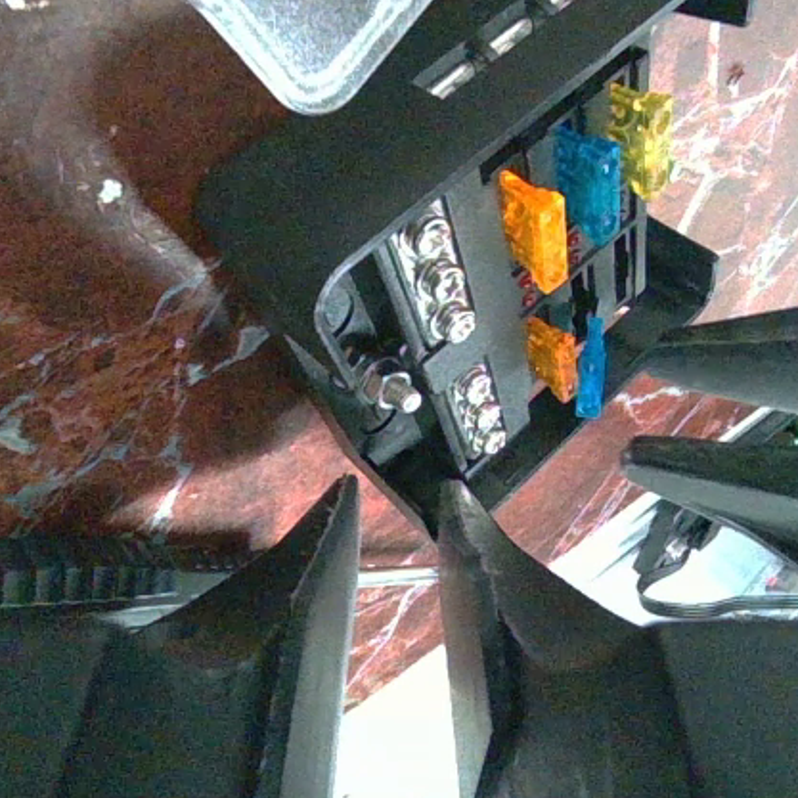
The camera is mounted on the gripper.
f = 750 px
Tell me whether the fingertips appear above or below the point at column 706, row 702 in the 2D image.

The fingertips appear above the point at column 706, row 702 in the 2D image.

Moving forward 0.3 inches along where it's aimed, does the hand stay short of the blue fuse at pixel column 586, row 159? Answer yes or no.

Yes.

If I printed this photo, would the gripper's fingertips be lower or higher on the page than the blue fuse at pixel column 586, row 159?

The gripper's fingertips are lower in the photo.

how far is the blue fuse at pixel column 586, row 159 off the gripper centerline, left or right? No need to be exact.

Right by 3 centimeters.

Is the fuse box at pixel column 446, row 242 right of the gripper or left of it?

Right.

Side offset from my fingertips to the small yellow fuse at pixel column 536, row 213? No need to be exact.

Right by 3 centimeters.

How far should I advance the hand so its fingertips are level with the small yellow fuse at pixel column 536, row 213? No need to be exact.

1 centimeter.

